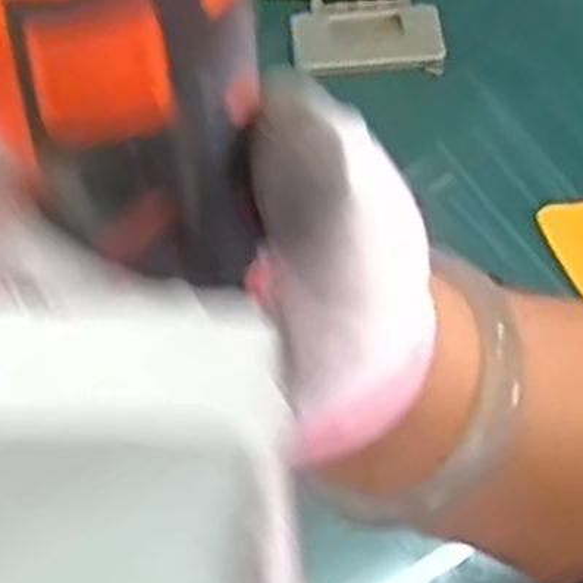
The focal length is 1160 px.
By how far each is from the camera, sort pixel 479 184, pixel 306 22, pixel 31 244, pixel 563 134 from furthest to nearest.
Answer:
pixel 479 184 → pixel 563 134 → pixel 306 22 → pixel 31 244

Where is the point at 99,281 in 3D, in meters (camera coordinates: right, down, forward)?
(-0.029, -0.002, 0.177)

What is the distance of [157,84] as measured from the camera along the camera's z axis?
0.502ft

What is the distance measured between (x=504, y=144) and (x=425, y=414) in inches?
28.22

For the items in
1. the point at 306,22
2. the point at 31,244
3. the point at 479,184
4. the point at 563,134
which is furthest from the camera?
the point at 479,184

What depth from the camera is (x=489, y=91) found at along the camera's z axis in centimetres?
96.7

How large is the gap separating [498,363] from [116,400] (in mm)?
204

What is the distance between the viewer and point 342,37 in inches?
26.85

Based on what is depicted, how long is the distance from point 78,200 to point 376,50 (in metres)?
0.527

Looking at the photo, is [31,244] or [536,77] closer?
[31,244]

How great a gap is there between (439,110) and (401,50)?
0.342m

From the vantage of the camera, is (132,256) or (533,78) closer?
(132,256)

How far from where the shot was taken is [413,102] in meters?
1.031

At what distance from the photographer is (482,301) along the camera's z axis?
0.302 m

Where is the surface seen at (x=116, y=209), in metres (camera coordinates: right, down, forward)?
(-0.026, -0.012, 0.174)

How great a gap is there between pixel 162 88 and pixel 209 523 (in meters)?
0.072

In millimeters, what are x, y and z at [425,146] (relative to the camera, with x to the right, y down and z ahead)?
(118, -128, 1043)

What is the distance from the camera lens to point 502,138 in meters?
0.972

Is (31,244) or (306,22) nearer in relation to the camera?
(31,244)

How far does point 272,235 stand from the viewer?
0.179 meters

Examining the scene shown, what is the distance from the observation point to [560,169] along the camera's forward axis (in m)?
0.929

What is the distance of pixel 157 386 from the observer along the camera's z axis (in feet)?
0.355
